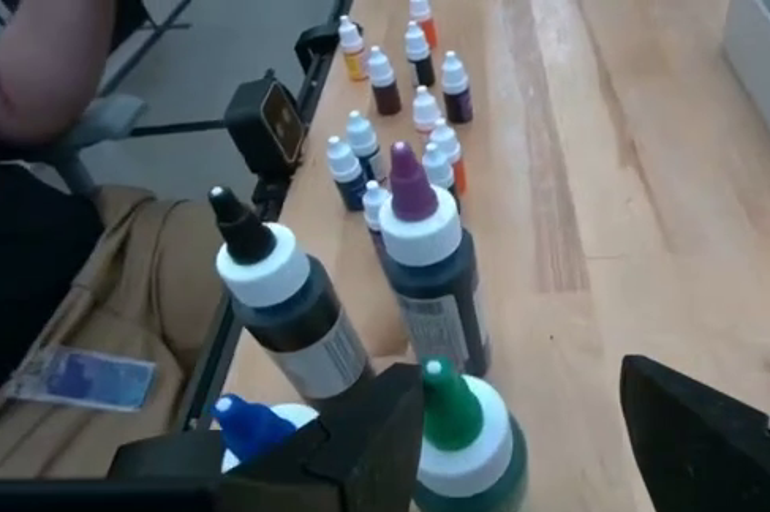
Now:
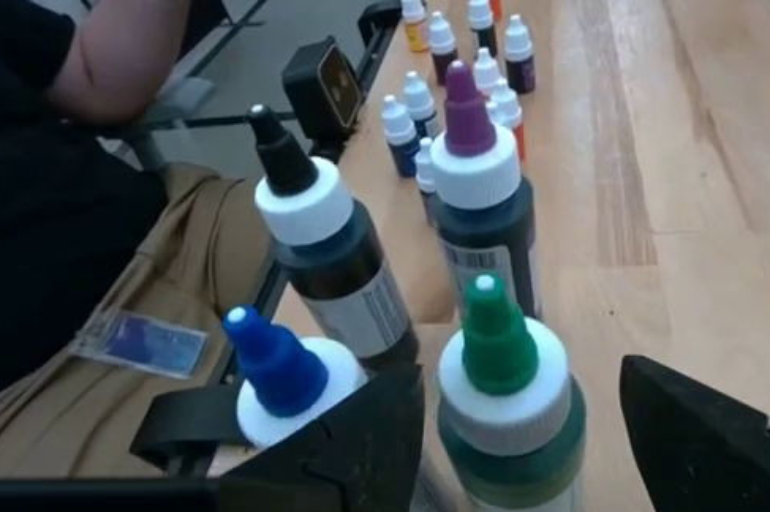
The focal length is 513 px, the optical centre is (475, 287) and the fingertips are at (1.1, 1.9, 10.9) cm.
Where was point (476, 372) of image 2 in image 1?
[434, 435]
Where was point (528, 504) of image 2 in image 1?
out of view
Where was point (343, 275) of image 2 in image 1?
[304, 330]
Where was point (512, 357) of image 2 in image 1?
[461, 421]
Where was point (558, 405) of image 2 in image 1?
[501, 453]
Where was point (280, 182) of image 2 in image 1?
[240, 252]
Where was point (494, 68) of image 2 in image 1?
[432, 105]
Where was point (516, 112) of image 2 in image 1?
[455, 149]
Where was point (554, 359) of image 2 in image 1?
[496, 414]
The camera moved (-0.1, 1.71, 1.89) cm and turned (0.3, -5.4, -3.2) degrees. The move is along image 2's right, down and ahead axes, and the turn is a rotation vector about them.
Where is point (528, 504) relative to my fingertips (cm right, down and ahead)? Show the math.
Same point in image 1: out of view, so can't triangulate
Estimated depth ≈ 12.4 cm
Right of the camera = (x − centre x) × depth ÷ focal length = (528 − 475) × 12.4 ÷ 513 = 1.3 cm
Down from the camera = (y − centre y) × depth ÷ focal length = (504 − 287) × 12.4 ÷ 513 = 5.2 cm
Offset = (right, down, depth) − fingertips = (1.3, 5.2, 12.4) − (1.1, 1.9, 10.9) = (0.2, 3.3, 1.5) cm
Between the fingers? no
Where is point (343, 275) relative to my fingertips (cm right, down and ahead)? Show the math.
Same point in image 1: (304, 330)
Lens distortion: small
Without the rotation = (304, 330) rotated by (-0.3, 5.4, 3.2) degrees = (354, 323)
Parallax in y = 323 − 275 = 48 px
Pixels from centre = 323 − 287 = 36 px
Depth = (focal length × move down − pixels from centre × move ahead) ÷ parallax = (513 × 1.71 − 36 × 1.89) ÷ 48 = (877.23 − 68.04) ÷ 48 = 809.19 ÷ 48 = 16.9 cm
Right of the camera = (x − centre x) × depth ÷ focal length = (343 − 475) × 16.9 ÷ 513 = -4.3 cm
Down from the camera = (y − centre y) × depth ÷ focal length = (275 − 287) × 16.9 ÷ 513 = -0.4 cm
Offset = (right, down, depth) − fingertips = (-4.3, -0.4, 16.9) − (1.1, 1.9, 10.9) = (-5.4, -2.3, 6.0) cm
Between the fingers? no
